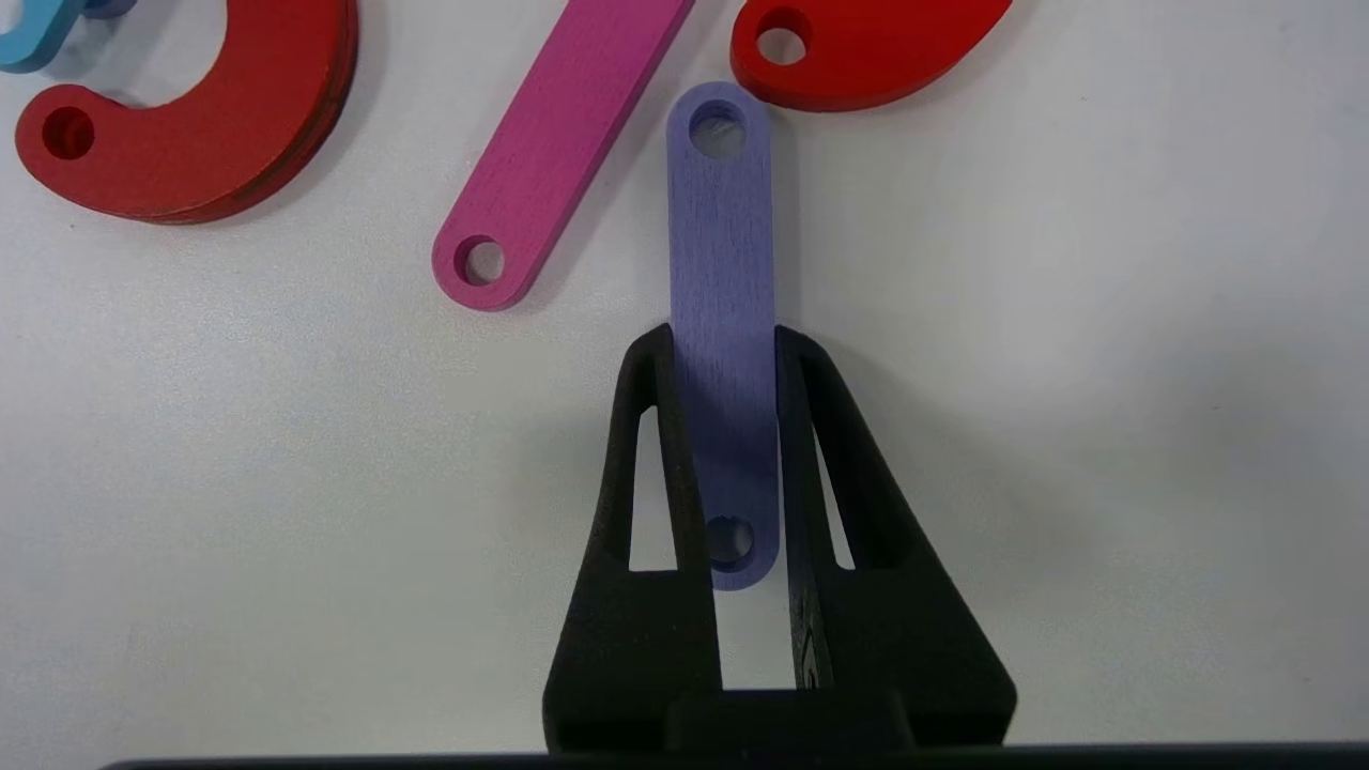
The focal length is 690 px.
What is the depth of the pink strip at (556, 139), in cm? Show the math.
Real size ≈ 1.9 cm
Opposite edges: (506, 111), (600, 165)
Apparent size = √((600 − 506)² + (165 − 111)²) = 108 px
Distance = focal length × real size / apparent size = 690 × 1.9 / 108 = 12.1 cm
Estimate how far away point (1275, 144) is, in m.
0.112
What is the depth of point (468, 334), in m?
0.123
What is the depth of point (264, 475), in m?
0.125
